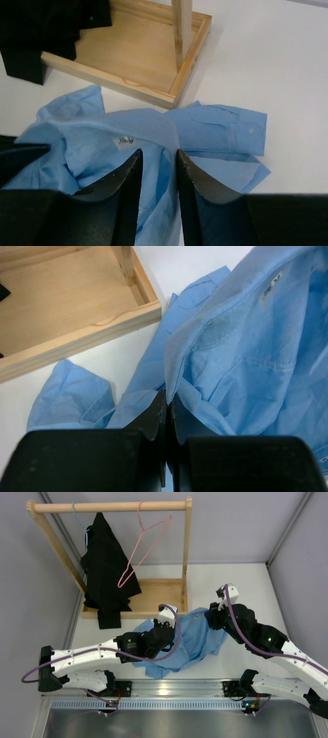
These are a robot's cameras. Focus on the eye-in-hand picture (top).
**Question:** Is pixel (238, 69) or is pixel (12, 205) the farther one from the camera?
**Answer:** pixel (238, 69)

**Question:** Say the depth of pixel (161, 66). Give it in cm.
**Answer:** 49.1

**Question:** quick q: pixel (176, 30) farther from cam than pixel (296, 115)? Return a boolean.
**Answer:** false

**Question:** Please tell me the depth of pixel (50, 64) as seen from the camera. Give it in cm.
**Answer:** 50.1

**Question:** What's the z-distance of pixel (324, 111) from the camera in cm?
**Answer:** 42.0

